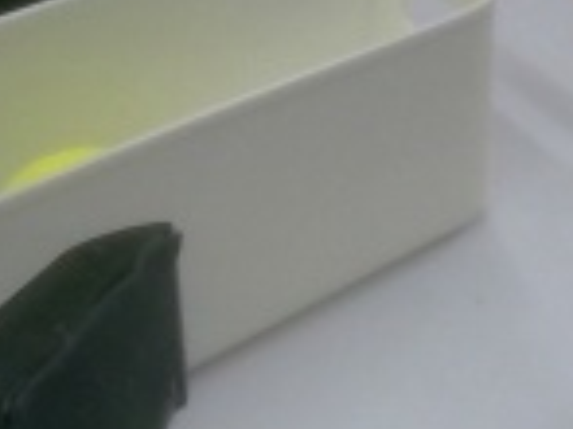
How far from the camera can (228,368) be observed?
288mm

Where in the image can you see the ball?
(56, 165)

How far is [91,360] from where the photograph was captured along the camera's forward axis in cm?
7.8

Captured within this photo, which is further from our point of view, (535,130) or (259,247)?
(535,130)

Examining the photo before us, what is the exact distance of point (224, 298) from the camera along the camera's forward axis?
0.889ft

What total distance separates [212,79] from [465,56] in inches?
4.30

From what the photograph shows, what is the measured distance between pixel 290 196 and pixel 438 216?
0.066 m

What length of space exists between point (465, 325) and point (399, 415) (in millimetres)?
41

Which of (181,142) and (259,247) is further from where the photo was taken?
(259,247)

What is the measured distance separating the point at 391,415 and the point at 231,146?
9.7 centimetres

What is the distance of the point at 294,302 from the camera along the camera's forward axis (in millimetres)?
289

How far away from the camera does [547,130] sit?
35.1 cm

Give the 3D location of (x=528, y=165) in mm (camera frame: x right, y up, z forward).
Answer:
(99, 20, 336)

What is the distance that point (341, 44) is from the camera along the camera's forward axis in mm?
345

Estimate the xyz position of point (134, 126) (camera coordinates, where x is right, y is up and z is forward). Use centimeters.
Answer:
(-5.4, 3.2, 32.3)

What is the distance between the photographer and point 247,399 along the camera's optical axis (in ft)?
0.911

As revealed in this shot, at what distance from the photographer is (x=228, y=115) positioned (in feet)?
0.757

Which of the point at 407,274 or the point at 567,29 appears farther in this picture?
the point at 567,29
